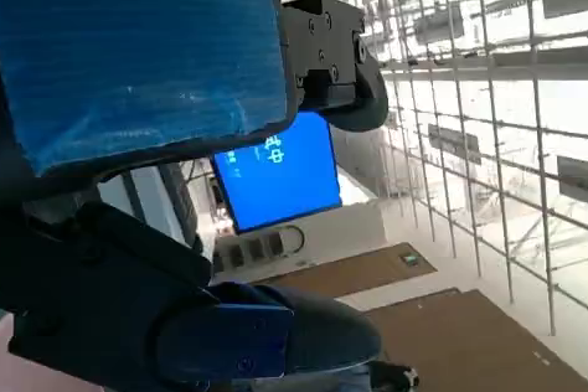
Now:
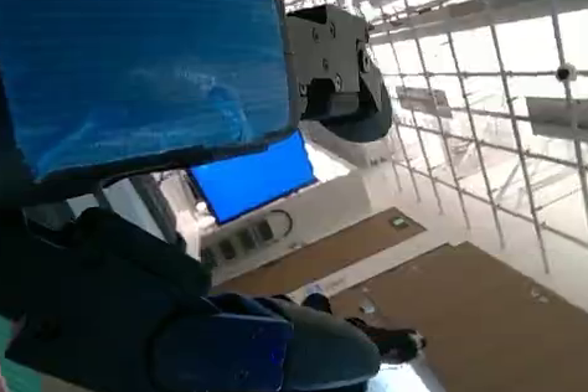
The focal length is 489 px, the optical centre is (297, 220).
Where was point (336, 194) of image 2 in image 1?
[352, 220]
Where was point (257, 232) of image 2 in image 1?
[267, 243]
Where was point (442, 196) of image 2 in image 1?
[457, 240]
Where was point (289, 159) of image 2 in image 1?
[318, 180]
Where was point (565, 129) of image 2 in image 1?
out of view
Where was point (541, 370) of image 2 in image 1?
out of view
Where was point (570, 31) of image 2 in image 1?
out of view
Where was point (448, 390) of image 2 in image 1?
out of view
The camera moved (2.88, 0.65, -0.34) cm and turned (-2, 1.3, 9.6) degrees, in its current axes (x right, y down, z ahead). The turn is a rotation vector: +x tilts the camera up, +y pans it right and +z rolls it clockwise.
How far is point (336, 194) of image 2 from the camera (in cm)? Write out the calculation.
In image 1: (352, 220)
Lens distortion: small
Without the rotation = (352, 220) rotated by (2, -1.3, -9.6) degrees = (339, 195)
Shift in x = 339 - 336 = 3 px, too small to triangulate
Depth ≈ 494.2 cm
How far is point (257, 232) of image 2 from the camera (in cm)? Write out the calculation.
In image 1: (267, 243)
Lens distortion: small
Without the rotation = (267, 243) rotated by (2, -1.3, -9.6) degrees = (259, 232)
Shift in x = 259 - 257 = 2 px, too small to triangulate
Depth ≈ 493.5 cm
